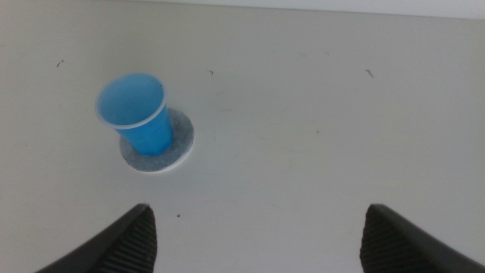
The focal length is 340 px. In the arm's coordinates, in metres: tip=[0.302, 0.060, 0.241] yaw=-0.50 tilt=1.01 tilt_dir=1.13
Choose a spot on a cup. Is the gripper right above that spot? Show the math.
Cup: at (136, 112)
Spot straight below the gripper: below the picture
Gap right in the picture ≈ -0.132 m
Gap up in the picture ≈ 0.197 m
Picture right, in the arm's axes = (cos(yaw), sin(yaw)) = (cos(-0.50), sin(-0.50)) = (0.878, -0.479)
Picture up, in the arm's axes = (-sin(yaw), cos(yaw)) = (0.479, 0.878)
Move = gap right × picture right + gap up × picture up = -0.132 × (0.878, -0.479) + 0.197 × (0.479, 0.878) = (-0.022, 0.236) m
New position = tip + move = (0.302, 0.060) + (-0.022, 0.236) = (0.280, 0.296) m
Length of the move = √((-0.022)² + 0.236²) = 0.237 m
Lined up (within 0.02 m)? 0.237 ≥ 0.02, so no
